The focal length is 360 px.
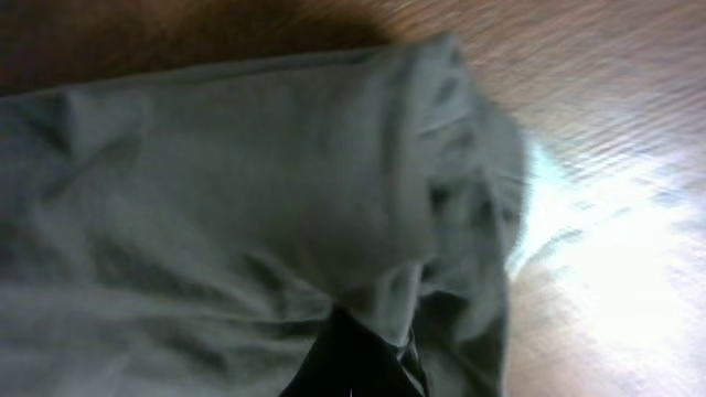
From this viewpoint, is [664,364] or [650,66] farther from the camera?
[664,364]

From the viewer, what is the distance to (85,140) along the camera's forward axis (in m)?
0.096

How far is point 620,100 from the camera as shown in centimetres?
8.8

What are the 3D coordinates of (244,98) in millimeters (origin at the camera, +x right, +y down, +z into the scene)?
(-27, -25, 90)

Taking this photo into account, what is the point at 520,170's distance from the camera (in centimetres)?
9.3

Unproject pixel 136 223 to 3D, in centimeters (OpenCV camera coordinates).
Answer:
(-6.2, 0.8, 10.2)

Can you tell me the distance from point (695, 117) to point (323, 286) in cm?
10.6

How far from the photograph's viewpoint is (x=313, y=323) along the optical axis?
111mm

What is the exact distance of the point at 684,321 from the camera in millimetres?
110

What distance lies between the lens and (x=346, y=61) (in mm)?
87

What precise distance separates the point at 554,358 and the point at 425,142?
8.7 cm

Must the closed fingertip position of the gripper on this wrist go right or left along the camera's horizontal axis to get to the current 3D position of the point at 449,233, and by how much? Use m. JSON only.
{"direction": "right", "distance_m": 0.027}

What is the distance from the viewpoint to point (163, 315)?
113 mm

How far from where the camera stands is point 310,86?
8.8 centimetres

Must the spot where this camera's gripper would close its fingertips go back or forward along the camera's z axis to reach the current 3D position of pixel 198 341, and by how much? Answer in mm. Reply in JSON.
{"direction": "forward", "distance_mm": 22}

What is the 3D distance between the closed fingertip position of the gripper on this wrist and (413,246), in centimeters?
2.8

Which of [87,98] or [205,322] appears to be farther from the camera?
[205,322]

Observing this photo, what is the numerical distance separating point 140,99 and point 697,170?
0.481ft

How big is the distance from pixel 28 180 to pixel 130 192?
1.18 inches

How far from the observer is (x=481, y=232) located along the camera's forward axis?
0.097 metres

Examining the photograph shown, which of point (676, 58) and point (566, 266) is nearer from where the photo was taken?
point (676, 58)

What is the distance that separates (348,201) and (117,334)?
0.091m

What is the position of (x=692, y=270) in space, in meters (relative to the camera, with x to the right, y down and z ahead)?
(0.100, 0.021, 0.103)

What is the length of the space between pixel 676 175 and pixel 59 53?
0.535 feet

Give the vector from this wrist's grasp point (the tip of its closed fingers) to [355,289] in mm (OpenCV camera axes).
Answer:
(2, -9, 7)
